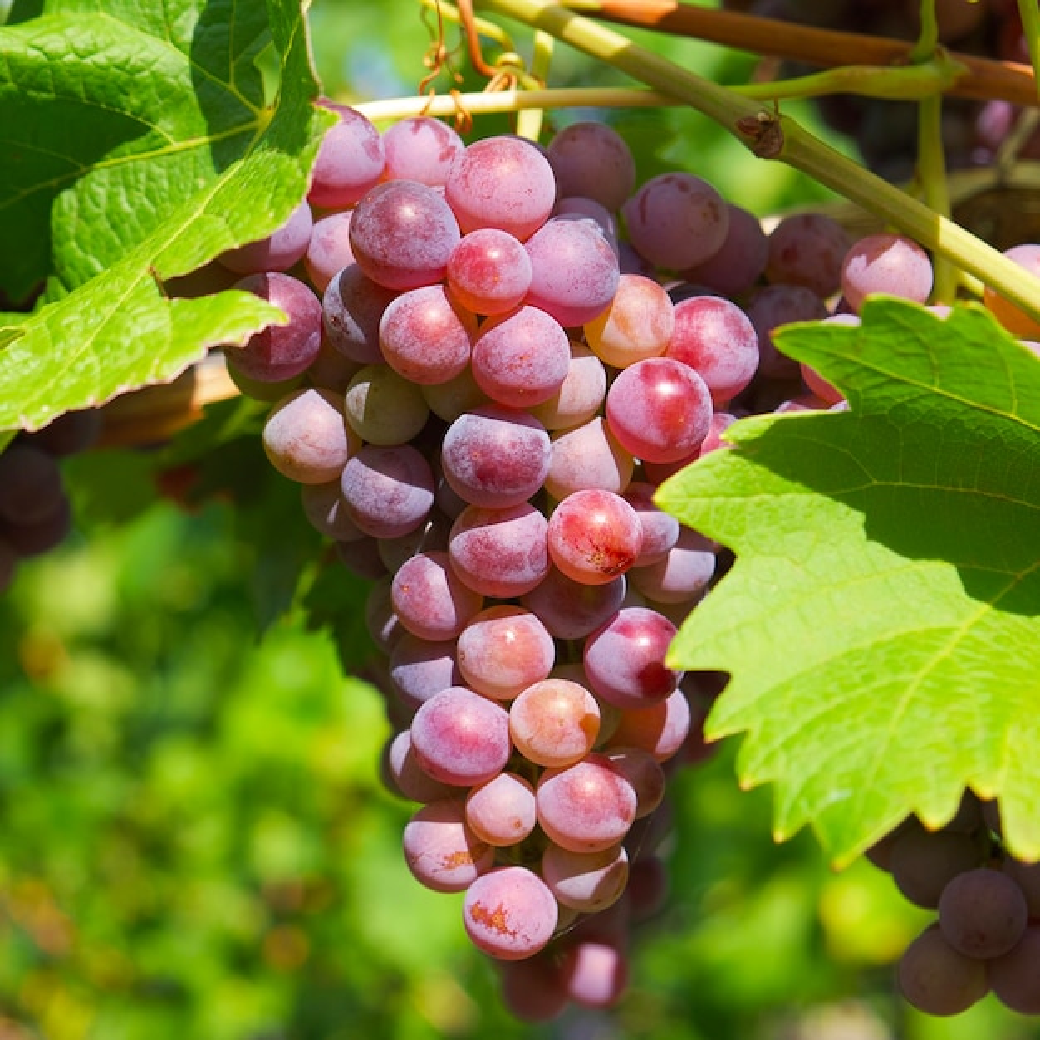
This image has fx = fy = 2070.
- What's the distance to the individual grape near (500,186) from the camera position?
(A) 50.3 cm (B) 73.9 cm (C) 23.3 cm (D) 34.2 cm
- D
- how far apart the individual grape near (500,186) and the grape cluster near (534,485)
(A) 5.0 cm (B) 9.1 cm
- A
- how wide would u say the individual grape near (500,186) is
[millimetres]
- 18 mm.
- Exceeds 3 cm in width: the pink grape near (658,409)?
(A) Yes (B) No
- B
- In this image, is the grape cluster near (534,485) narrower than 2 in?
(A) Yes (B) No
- B
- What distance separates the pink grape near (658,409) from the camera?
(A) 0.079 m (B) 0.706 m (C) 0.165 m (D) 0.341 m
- D
